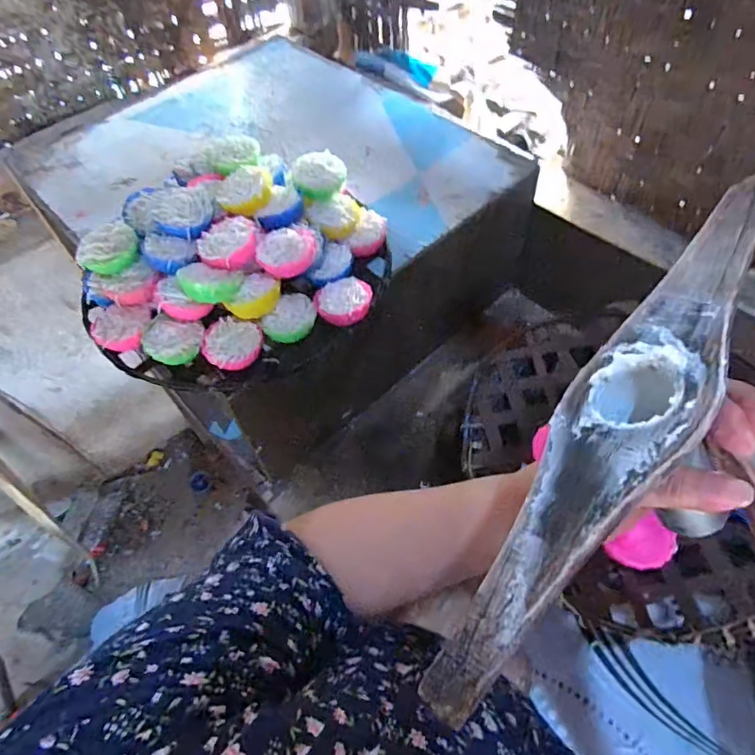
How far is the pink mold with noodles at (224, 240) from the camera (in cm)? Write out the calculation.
Endpoints: (196, 243), (257, 243)
True size ≈ 6.1 cm
Size in pixels = 257 - 196 = 61 px
Focal length ≈ 510 px
Depth = focal length * true size / size in pixels = 510 * 6.1 / 61 = 51.0 cm
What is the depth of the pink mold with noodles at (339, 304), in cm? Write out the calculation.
Endpoints: (313, 299), (373, 299)
True size ≈ 6.4 cm
Size in pixels = 373 - 313 = 60 px
Depth = focal length * true size / size in pixels = 510 * 6.4 / 60 = 54.4 cm
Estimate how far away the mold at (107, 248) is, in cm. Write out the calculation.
Endpoints: (76, 252), (139, 252)
True size ≈ 6.5 cm
Size in pixels = 139 - 76 = 63 px
Depth = focal length * true size / size in pixels = 510 * 6.5 / 63 = 52.6 cm
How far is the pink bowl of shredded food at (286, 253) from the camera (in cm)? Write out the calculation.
Endpoints: (255, 252), (318, 252)
True size ≈ 6.5 cm
Size in pixels = 318 - 255 = 63 px
Depth = focal length * true size / size in pixels = 510 * 6.5 / 63 = 52.6 cm
